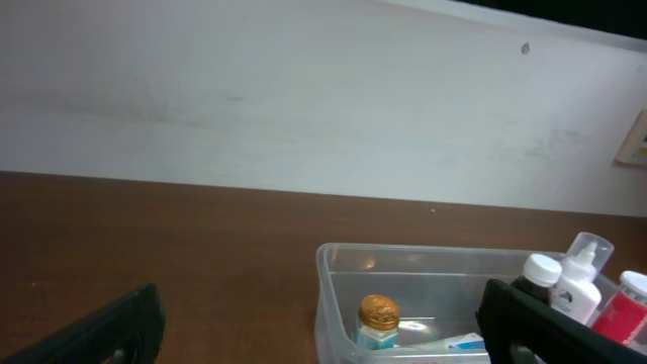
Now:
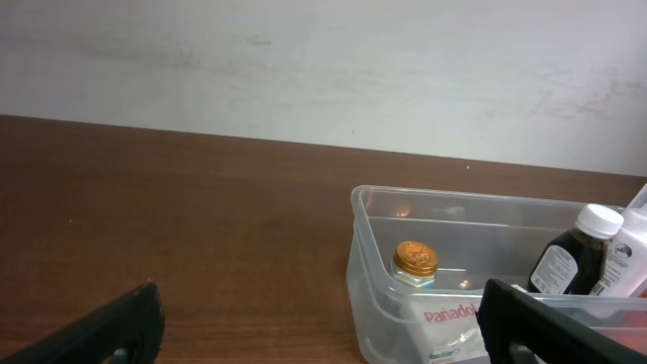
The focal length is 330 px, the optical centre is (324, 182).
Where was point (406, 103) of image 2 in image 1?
[373, 151]
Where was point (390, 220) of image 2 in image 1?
[355, 275]
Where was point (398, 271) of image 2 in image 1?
[363, 326]
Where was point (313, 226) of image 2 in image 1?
[284, 279]
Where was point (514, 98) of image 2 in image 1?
[470, 146]
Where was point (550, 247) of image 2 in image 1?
hidden
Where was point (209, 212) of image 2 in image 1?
[180, 268]
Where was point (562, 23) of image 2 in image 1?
[507, 81]
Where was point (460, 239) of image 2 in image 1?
[422, 288]
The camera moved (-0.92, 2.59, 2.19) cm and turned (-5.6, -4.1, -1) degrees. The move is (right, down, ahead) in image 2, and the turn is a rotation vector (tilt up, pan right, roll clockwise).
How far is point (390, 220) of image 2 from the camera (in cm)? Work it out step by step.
Same point in image 1: (355, 275)
Lens distortion: small
Without the rotation = (355, 275) rotated by (5.6, 4.1, 1) degrees = (377, 242)
Shift in y = 242 - 220 = 22 px
Pixels from centre = 242 - 182 = 60 px
Depth = (focal length * move down - pixels from centre * move ahead) / shift = (330 * 2.59 - 60 * 2.19) / 22 = (854.7 - 131.4) / 22 = 723.3 / 22 = 32.9 cm
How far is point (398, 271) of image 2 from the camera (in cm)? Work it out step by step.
Same point in image 1: (363, 326)
Lens distortion: small
Without the rotation = (363, 326) rotated by (5.6, 4.1, 1) degrees = (383, 291)
Shift in y = 291 - 271 = 20 px
Pixels from centre = 291 - 182 = 109 px
Depth = (focal length * move down - pixels from centre * move ahead) / shift = (330 * 2.59 - 109 * 2.19) / 20 = (854.7 - 238.71) / 20 = 615.99 / 20 = 30.8 cm
